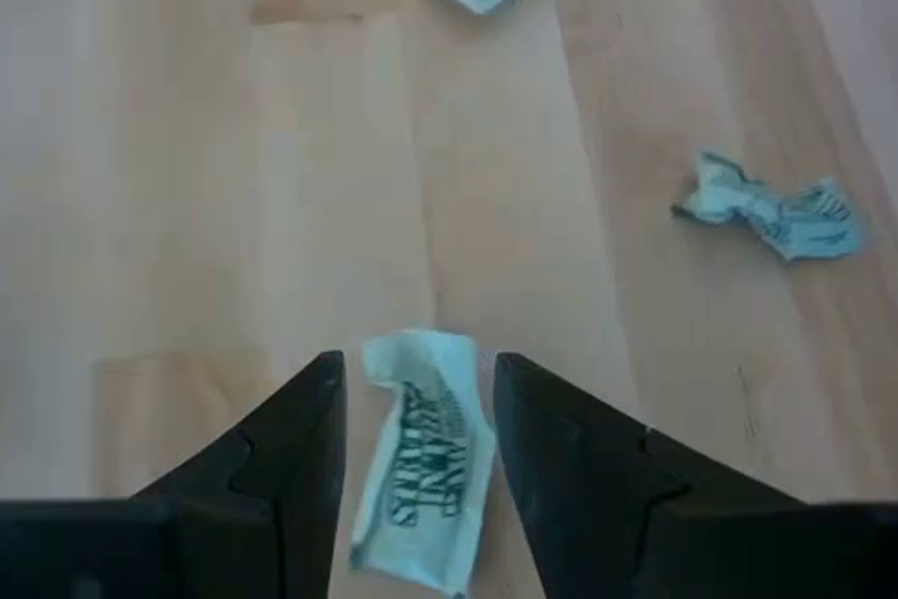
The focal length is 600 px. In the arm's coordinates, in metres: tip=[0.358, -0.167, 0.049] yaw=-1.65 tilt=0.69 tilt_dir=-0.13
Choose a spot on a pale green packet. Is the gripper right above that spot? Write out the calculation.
Pale green packet: pixel (422, 504)
Spot straight below the gripper: (407, 400)
Offset right in the picture ≈ 0.003 m
Offset up in the picture ≈ -0.023 m
Picture right, in the arm's axes = (cos(yaw), sin(yaw)) = (cos(-1.65), sin(-1.65)) = (-0.079, -0.997)
Picture up, in the arm's axes = (-sin(yaw), cos(yaw)) = (0.997, -0.079)
Move = offset right × picture right + offset up × picture up = 0.003 × (-0.079, -0.997) + (-0.023) × (0.997, -0.079) = (-0.023, -0.001) m
Target = tip + move = (0.358, -0.167) + (-0.023, -0.001) = (0.335, -0.168) m
Distance to move = √((-0.023)² + (-0.001)²) = 0.023 m
Lined up (within 0.02 m)? 0.023 ≥ 0.02, so no
